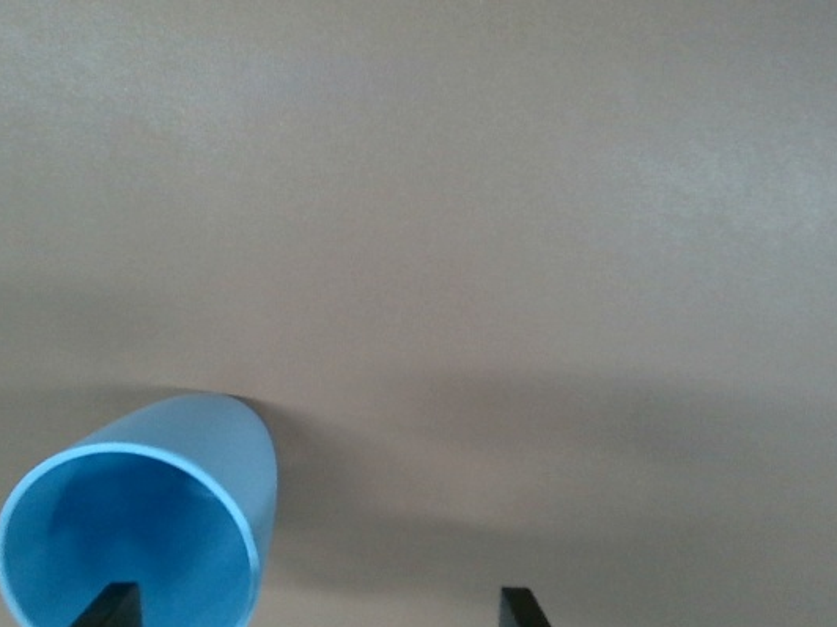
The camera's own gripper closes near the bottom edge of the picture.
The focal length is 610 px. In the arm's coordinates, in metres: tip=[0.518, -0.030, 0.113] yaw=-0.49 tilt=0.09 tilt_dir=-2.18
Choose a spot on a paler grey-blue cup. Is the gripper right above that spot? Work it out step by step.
Paler grey-blue cup: at (161, 502)
Going straight down, the gripper lands at: (342, 458)
Gap right in the image ≈ -0.078 m
Gap up in the image ≈ -0.013 m
Image right, in the arm's axes = (cos(yaw), sin(yaw)) = (cos(-0.49), sin(-0.49)) = (0.882, -0.471)
Image up, in the arm's axes = (-sin(yaw), cos(yaw)) = (0.471, 0.882)
Move = gap right × image right + gap up × image up = -0.078 × (0.882, -0.471) + (-0.013) × (0.471, 0.882) = (-0.075, 0.025) m
Goal = tip + move = (0.518, -0.030) + (-0.075, 0.025) = (0.443, -0.005) m
Length of the move = √((-0.075)² + 0.025²) = 0.079 m
Lined up (within 0.02 m)? 0.079 ≥ 0.02, so no
